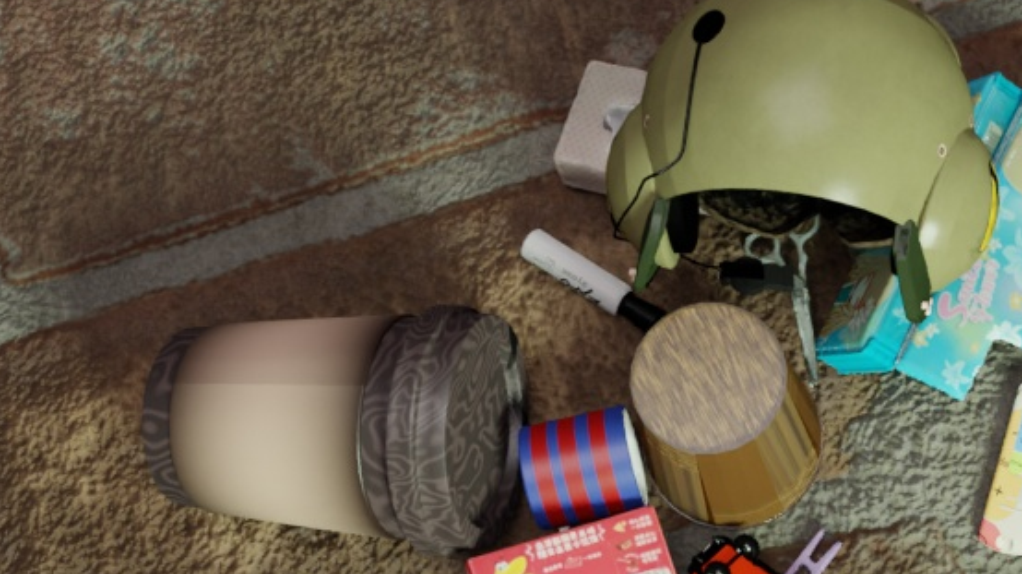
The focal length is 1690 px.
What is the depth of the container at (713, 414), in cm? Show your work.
Edge pixels: (725, 303), (725, 526)
Physical size across the line of sight ~ 15.1 cm
Size in pixels = 526 - 303 = 223 px
Depth = focal length * physical size / size in pixels = 1690 * 15.1 / 223 = 114.4 cm
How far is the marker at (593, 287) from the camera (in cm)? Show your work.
Edge pixels: (523, 239), (657, 323)
Physical size across the line of sight ~ 11.7 cm
Size in pixels = sqrt((657 - 523)**2 + (323 - 239)**2) = 158 px
Depth = focal length * physical size / size in pixels = 1690 * 11.7 / 158 = 125.1 cm
